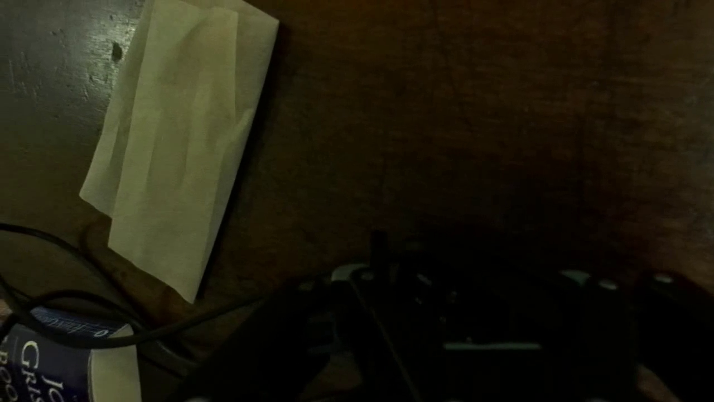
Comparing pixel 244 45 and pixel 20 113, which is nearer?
pixel 244 45

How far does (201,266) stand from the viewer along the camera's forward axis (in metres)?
0.250

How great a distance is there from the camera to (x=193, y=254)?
25.2 cm

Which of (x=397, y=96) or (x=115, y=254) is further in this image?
(x=115, y=254)

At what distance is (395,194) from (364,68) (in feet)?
0.202

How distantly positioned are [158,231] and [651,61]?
0.887 feet

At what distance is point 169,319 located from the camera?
0.896ft

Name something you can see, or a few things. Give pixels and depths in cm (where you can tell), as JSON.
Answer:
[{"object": "black cable", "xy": [84, 341]}, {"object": "folded tan paper", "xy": [184, 140], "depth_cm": 24.6}]

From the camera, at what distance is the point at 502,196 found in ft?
0.560

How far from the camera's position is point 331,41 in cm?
20.2

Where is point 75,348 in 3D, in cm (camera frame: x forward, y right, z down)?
(26.6, -18.5, 9.4)

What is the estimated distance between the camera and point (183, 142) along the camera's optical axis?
247 mm

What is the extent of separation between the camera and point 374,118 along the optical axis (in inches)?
7.66

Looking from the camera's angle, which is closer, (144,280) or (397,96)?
(397,96)

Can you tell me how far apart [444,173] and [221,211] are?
0.134m

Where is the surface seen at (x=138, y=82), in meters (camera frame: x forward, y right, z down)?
(0.263, -0.143, -0.078)

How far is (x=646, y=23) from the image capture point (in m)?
0.144

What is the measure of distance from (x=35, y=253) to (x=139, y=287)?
130 mm
